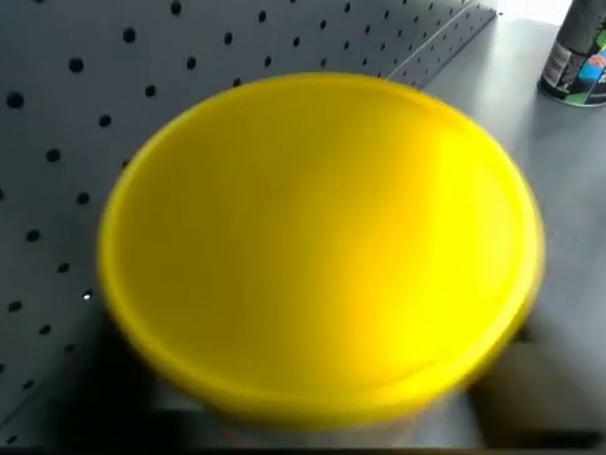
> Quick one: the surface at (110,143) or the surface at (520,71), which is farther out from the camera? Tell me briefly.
The surface at (520,71) is farther.
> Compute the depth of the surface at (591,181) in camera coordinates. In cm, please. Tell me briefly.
34.8 cm or so.
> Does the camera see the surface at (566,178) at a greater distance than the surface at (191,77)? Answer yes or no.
yes
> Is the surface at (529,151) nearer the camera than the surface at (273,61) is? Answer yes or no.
no
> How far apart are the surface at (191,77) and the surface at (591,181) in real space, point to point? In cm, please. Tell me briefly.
That's roughly 32.1 cm.
